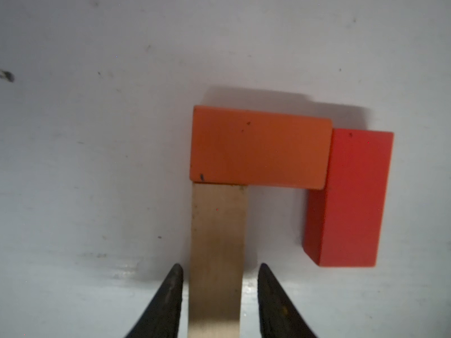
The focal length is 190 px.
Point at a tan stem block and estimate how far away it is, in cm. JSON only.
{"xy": [218, 249], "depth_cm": 8.4}
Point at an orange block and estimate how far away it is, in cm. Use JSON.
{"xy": [260, 148], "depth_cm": 8.0}
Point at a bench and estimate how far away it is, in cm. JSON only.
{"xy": [66, 176], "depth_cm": 8.9}
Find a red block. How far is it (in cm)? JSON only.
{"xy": [347, 198], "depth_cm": 8.5}
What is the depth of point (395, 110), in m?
0.095
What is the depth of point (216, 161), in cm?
7.9
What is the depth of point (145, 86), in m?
0.087
